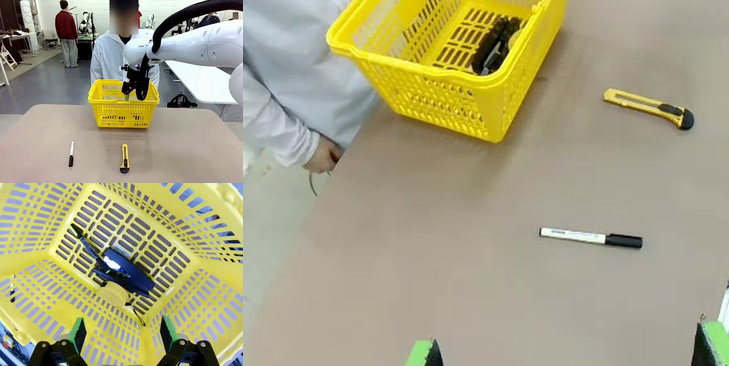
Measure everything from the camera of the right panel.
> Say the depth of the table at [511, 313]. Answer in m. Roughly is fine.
0.56
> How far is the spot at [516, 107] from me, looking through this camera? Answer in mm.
667
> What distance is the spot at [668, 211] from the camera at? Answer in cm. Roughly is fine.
59
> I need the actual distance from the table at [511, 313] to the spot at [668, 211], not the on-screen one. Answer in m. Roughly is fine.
0.26
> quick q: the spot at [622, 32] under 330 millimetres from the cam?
no
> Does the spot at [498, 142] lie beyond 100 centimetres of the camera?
no
